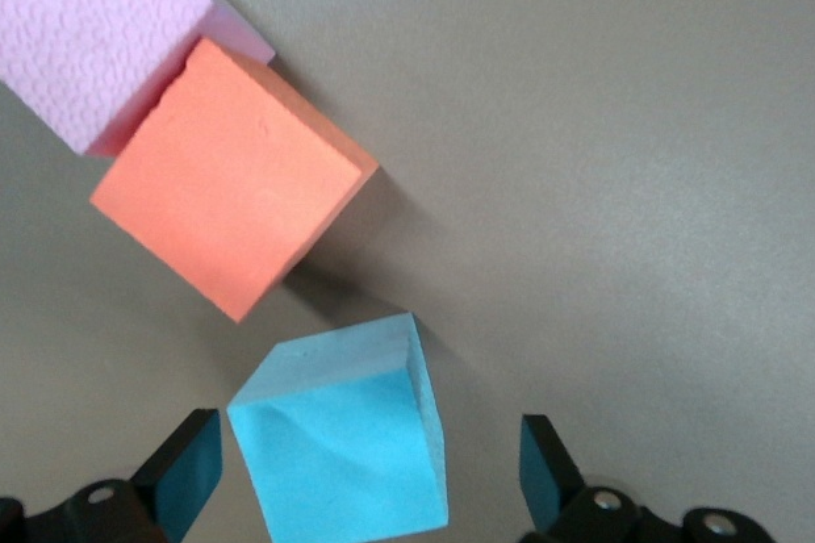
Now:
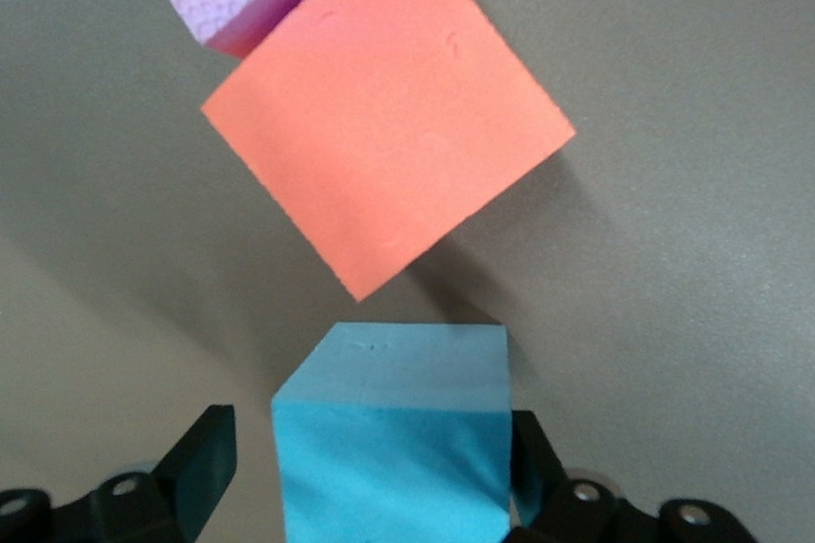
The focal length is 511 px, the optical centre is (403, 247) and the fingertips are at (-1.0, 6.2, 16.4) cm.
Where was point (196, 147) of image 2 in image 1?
[101, 226]
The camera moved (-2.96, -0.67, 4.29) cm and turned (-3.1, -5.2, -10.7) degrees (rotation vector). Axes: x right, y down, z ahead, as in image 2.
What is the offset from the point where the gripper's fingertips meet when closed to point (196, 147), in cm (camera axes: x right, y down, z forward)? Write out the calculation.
Match in image 1: (101, 226)
Lens distortion: small, but the parallax is too slight for a reliable depth
Depth by eye: about 18.3 cm
Right of the camera = (x - centre x) * depth / focal length = (196 - 403) * 18.3 / 511 = -7.4 cm
Down from the camera = (y - centre y) * depth / focal length = (147 - 247) * 18.3 / 511 = -3.6 cm
Offset = (right, down, depth) - fingertips = (-7.4, -3.6, 18.3) - (-1.0, 6.2, 16.4) = (-6.4, -9.8, 1.9) cm
Would the fingertips close on that exact spot? no
